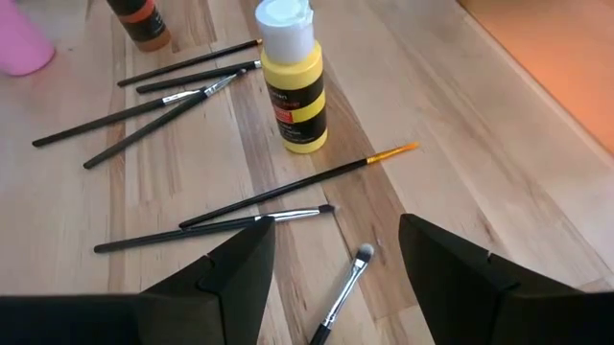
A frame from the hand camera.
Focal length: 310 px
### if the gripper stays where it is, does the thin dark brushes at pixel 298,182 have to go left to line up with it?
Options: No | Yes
No

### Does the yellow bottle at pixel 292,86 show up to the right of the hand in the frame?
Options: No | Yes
No

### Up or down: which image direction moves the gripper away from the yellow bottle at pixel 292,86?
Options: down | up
down

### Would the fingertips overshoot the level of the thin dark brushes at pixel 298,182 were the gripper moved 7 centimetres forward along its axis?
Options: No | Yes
No

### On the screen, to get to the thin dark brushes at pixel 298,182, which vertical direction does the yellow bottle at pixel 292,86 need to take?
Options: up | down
down

